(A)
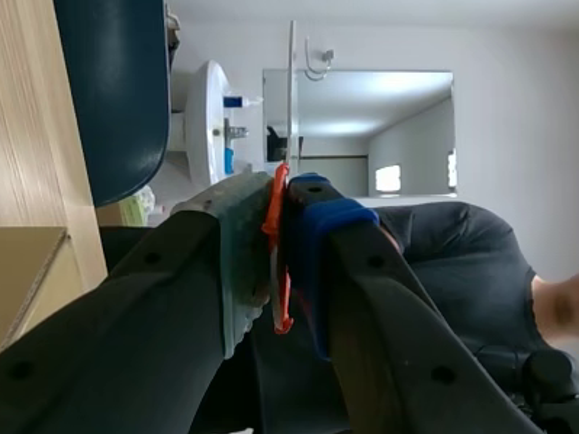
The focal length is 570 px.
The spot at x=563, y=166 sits 9.5 ft from the camera.
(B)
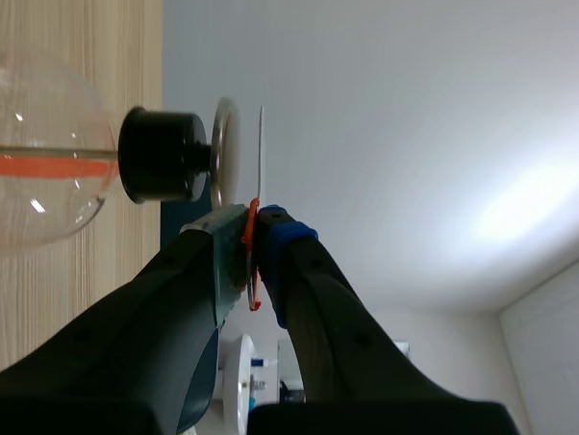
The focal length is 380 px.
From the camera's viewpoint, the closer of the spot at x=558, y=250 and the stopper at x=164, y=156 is the stopper at x=164, y=156.
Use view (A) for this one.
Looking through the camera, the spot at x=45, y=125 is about 1.5 ft away.
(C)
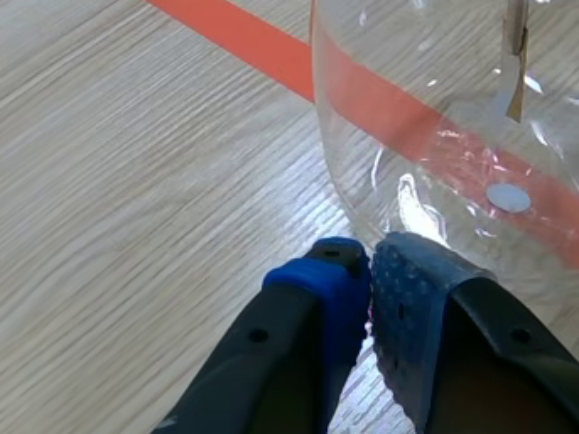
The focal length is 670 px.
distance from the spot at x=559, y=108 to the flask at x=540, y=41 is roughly 0.1 ft
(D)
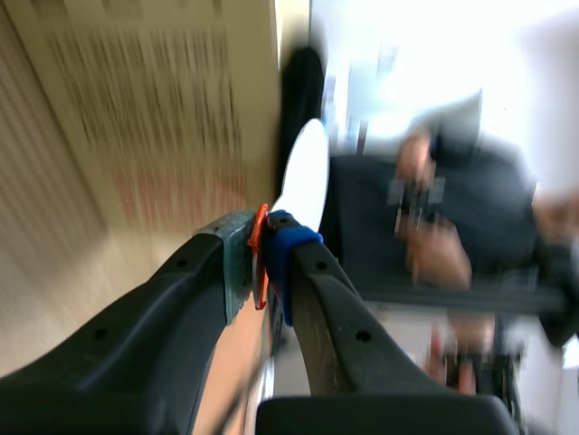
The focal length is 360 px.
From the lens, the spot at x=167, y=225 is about 0.6 ft away.
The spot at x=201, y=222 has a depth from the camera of 0.6 ft.
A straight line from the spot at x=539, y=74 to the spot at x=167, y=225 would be 10.2 ft long.
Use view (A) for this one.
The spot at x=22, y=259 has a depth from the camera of 0.6 ft.
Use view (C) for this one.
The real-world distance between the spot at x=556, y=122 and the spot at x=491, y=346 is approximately 0.4 ft.
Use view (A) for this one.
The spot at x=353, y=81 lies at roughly 9.8 ft from the camera.
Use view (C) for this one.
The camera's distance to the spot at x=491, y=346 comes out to 0.3 ft.
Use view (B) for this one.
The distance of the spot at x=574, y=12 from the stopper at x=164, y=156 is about 4.5 ft.
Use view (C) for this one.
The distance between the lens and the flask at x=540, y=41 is 0.7 ft.
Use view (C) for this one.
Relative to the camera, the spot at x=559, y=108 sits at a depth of 0.6 ft.
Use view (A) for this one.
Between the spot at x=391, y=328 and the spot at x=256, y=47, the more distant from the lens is the spot at x=256, y=47.
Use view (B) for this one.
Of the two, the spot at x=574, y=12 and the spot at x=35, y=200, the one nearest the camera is the spot at x=35, y=200.
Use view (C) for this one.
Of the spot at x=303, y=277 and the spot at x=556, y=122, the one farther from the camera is the spot at x=556, y=122.
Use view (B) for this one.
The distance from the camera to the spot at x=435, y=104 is 4.3 ft.
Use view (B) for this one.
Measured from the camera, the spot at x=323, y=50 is 3.8 ft away.
